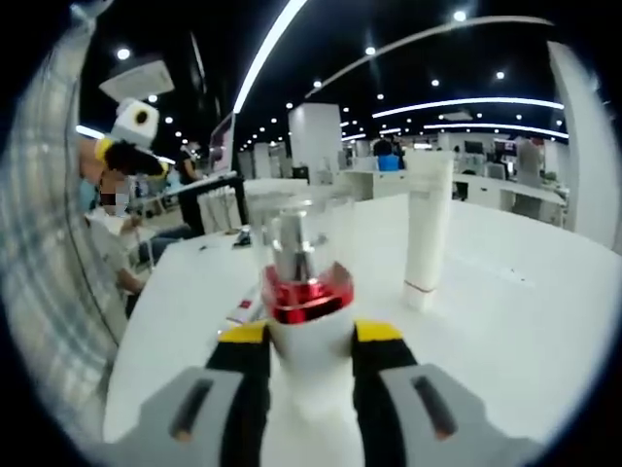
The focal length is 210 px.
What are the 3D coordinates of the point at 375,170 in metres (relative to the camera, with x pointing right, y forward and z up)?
(1.052, 3.115, 1.001)

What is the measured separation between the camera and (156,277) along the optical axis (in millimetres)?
346

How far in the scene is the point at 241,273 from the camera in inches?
13.92

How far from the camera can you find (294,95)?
3.945 meters

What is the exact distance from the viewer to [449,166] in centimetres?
15.5

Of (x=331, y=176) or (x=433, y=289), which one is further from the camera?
(x=331, y=176)

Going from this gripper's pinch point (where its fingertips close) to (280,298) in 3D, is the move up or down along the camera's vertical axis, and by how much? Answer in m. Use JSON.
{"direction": "up", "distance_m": 0.029}

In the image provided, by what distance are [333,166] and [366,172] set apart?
1105 millimetres

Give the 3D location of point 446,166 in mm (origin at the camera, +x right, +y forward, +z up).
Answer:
(129, 156, 62)

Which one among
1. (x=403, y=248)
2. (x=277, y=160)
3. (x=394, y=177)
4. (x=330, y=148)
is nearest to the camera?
(x=403, y=248)

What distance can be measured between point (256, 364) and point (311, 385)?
4.4cm

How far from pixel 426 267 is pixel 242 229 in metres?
0.565

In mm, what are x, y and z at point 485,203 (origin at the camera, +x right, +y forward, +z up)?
(1754, 1476, 283)

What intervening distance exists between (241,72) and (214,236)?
3.433 meters

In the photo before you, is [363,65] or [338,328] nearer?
[338,328]

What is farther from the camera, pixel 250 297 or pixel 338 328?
pixel 250 297

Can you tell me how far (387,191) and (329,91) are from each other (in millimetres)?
2961

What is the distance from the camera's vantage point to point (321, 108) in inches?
173.19

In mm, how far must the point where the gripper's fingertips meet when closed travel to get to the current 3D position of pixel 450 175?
168

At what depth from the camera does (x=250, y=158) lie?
18.185 ft

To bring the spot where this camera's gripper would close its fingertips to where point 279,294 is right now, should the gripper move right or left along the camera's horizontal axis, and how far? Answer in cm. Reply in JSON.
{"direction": "left", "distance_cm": 2.4}

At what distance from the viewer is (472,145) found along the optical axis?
147.12 inches

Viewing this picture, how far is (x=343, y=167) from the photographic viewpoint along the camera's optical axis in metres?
3.851

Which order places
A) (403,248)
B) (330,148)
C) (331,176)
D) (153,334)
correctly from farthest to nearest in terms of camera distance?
(330,148) → (331,176) → (403,248) → (153,334)

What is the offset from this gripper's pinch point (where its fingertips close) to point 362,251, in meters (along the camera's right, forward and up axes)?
(0.092, 0.269, 0.016)

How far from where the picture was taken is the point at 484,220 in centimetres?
48.6

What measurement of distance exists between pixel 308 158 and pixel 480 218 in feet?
14.681
